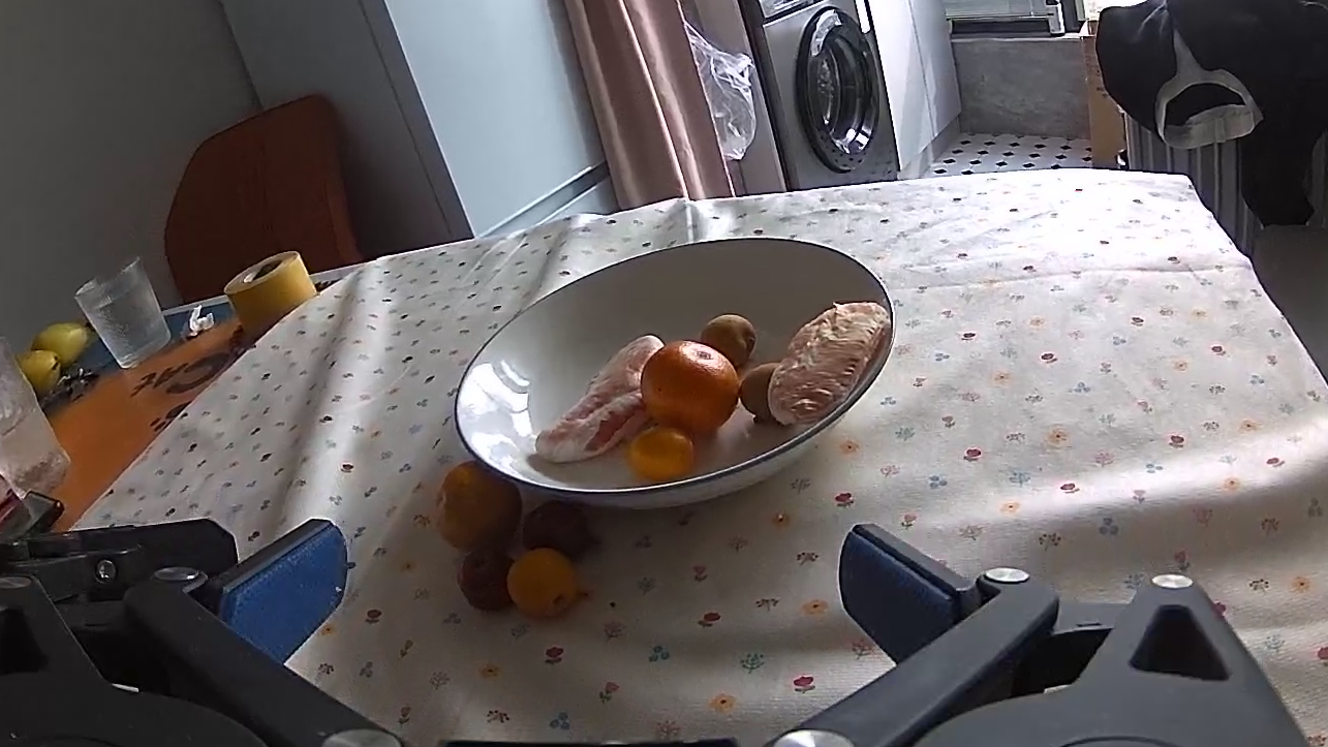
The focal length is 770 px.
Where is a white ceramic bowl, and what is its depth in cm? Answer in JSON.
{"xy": [535, 367], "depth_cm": 40.8}
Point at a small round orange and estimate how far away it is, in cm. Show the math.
Location: (542, 582)
Edge pixels: (534, 548), (548, 617)
Size in pixels = sqrt((548 - 534)**2 + (617 - 548)**2) = 70 px
True size ~ 2.7 cm
Distance = focal length * true size / size in pixels = 770 * 2.7 / 70 = 29.7 cm
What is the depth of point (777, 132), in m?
1.730
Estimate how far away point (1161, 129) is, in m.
0.893
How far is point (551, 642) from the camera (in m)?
0.268
